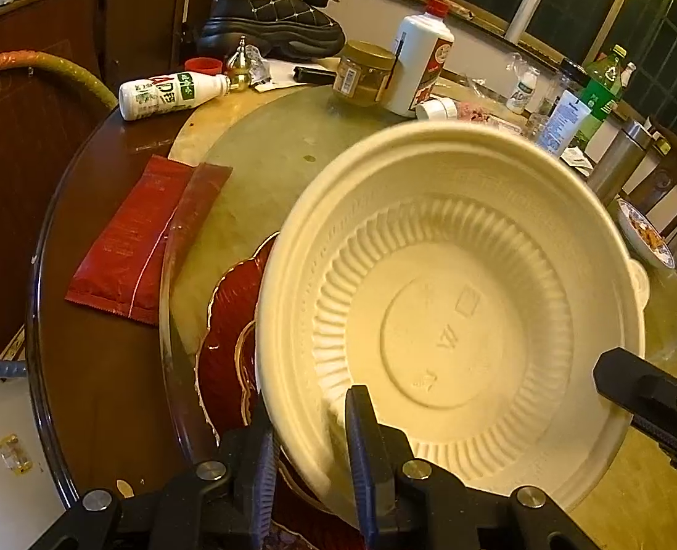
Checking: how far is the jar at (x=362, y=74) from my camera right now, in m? About 0.458m.
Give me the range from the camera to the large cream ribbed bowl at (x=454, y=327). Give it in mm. It's about 151mm away.
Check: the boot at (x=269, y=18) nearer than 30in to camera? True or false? true
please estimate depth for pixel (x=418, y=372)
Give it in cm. Pixel (x=418, y=372) sits about 14.6cm away.
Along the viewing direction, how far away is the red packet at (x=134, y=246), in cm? Depth: 26.3cm.
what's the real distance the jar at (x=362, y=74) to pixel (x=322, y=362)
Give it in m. I'd say 0.449m.
